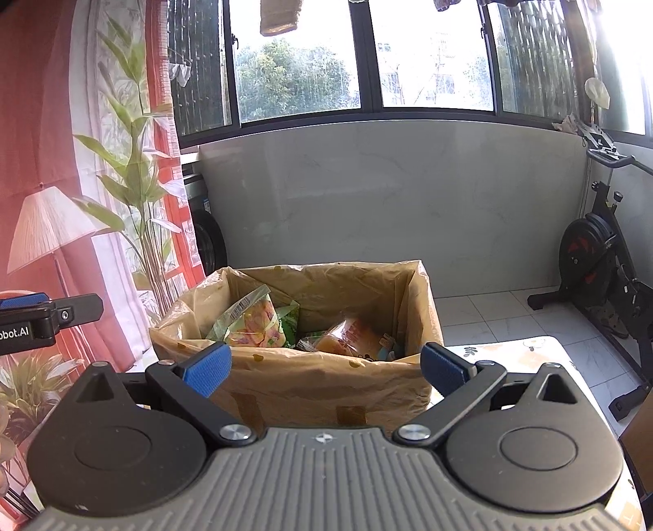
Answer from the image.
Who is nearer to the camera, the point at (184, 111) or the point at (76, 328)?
The point at (76, 328).
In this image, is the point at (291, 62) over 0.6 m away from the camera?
Yes.
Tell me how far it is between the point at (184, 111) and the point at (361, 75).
1.03 m.
